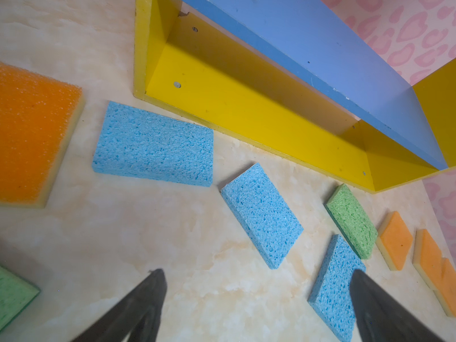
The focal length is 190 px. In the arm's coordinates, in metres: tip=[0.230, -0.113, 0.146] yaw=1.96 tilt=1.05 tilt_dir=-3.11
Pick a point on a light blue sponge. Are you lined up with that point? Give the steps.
Light blue sponge: pixel (329, 299)
Going straight down, the gripper lands at: (184, 280)
Error right in the image ≈ 0.197 m
Error up in the image ≈ -0.025 m
Image right, in the arm's axes = (cos(yaw), sin(yaw)) = (cos(1.96), sin(1.96)) = (-0.379, 0.925)
Image up, in the arm's axes = (-sin(yaw), cos(yaw)) = (-0.925, -0.379)
Move = error right · image right + error up · image up = 0.197 · (-0.379, 0.925) + (-0.025) · (-0.925, -0.379) = (-0.052, 0.192) m
Target = tip + move = (0.230, -0.113) + (-0.052, 0.192) = (0.178, 0.079) m
Distance to move = √((-0.052)² + 0.192²) = 0.199 m
Lined up (within 0.02 m)? 0.199 ≥ 0.02, so no
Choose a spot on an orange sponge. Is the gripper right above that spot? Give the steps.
Orange sponge: pixel (36, 105)
Going straight down, the gripper lands at: (184, 280)
Error right in the image ≈ -0.157 m
Error up in the image ≈ 0.133 m
Image right, in the arm's axes = (cos(yaw), sin(yaw)) = (cos(1.96), sin(1.96)) = (-0.379, 0.925)
Image up, in the arm's axes = (-sin(yaw), cos(yaw)) = (-0.925, -0.379)
Move = error right · image right + error up · image up = -0.157 · (-0.379, 0.925) + 0.133 · (-0.925, -0.379) = (-0.064, -0.196) m
Target = tip + move = (0.230, -0.113) + (-0.064, -0.196) = (0.166, -0.309) m
Distance to move = √((-0.064)² + (-0.196)²) = 0.206 m
Lined up (within 0.02 m)? 0.206 ≥ 0.02, so no
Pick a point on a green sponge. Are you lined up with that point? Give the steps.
Green sponge: pixel (349, 216)
Going straight down, the gripper lands at: (184, 280)
Error right in the image ≈ 0.273 m
Error up in the image ≈ 0.093 m
Image right, in the arm's axes = (cos(yaw), sin(yaw)) = (cos(1.96), sin(1.96)) = (-0.379, 0.925)
Image up, in the arm's axes = (-sin(yaw), cos(yaw)) = (-0.925, -0.379)
Move = error right · image right + error up · image up = 0.273 · (-0.379, 0.925) + 0.093 · (-0.925, -0.379) = (-0.189, 0.217) m
Target = tip + move = (0.230, -0.113) + (-0.189, 0.217) = (0.041, 0.104) m
Distance to move = √((-0.189)² + 0.217²) = 0.288 m
Lined up (within 0.02 m)? 0.288 ≥ 0.02, so no
